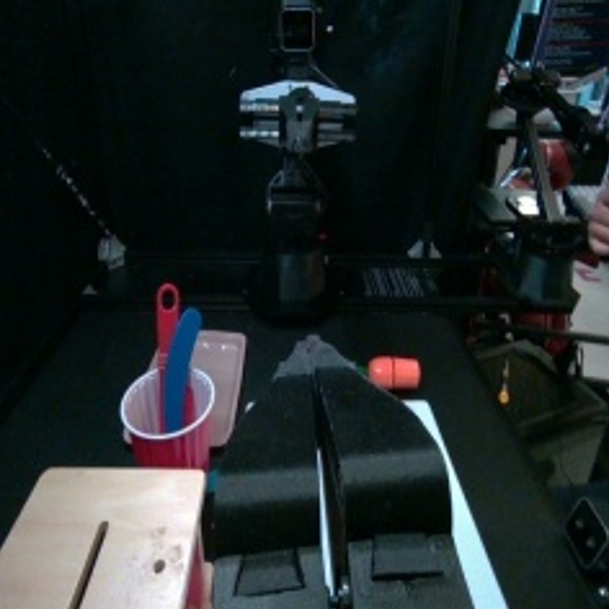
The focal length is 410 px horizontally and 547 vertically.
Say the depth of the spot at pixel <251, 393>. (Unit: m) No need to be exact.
about 0.53 metres
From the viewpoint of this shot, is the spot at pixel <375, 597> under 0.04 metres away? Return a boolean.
false
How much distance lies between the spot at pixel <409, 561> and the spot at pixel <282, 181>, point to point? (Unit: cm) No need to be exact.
about 53 centimetres
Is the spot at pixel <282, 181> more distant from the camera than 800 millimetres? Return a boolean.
false
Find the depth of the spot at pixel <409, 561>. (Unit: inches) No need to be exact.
about 3 inches
